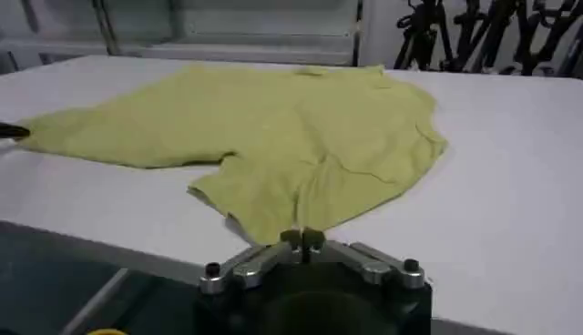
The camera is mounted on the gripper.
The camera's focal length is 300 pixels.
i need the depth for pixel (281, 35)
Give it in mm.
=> Depth: 1457 millimetres.
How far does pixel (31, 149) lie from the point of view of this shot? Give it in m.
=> About 0.369 metres from the camera.
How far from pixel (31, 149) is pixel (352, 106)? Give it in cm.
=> Roughly 43.0 centimetres in a straight line.
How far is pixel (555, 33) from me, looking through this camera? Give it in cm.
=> About 112.9 centimetres from the camera.
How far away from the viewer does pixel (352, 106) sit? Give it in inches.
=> About 18.1 inches from the camera.
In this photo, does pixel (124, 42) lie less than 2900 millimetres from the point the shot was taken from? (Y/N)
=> Y
